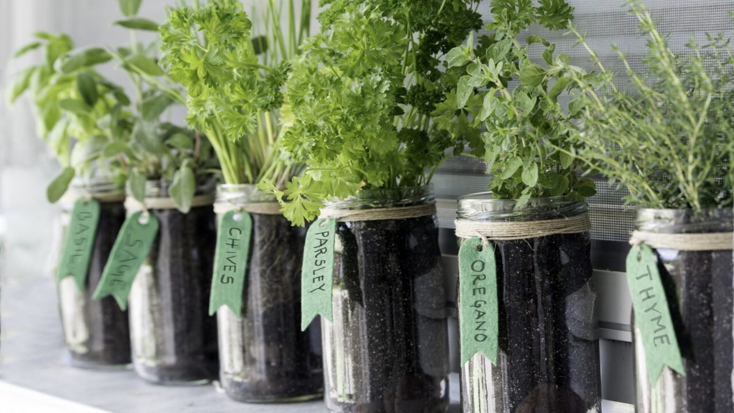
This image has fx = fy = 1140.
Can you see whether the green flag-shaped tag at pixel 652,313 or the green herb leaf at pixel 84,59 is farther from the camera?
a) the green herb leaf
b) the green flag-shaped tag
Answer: a) the green herb leaf
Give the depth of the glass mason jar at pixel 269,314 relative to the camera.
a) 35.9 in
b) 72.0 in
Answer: a) 35.9 in
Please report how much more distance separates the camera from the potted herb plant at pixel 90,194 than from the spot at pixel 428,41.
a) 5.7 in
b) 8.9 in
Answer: b) 8.9 in
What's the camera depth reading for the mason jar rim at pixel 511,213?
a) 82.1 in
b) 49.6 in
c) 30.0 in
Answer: c) 30.0 in
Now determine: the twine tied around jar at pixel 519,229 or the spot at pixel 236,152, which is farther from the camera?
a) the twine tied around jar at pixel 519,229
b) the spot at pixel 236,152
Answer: b) the spot at pixel 236,152
